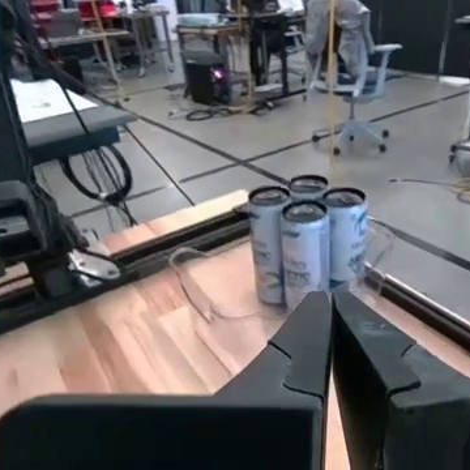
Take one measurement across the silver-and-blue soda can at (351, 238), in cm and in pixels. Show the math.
Actual span ≈ 4.6 cm
Opposite edges: (330, 238), (366, 238)
Span in pixels = 366 - 330 = 36 px
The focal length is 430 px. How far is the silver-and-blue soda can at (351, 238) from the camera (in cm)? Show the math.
Depth = focal length · actual span / span in pixels = 430 · 4.6 / 36 = 54.9 cm
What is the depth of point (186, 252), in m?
0.718
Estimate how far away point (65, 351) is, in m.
0.544
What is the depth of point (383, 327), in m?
0.083
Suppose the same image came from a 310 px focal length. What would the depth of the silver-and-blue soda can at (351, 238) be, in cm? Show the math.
Depth = focal length · actual span / span in pixels = 310 · 4.6 / 36 = 39.6 cm
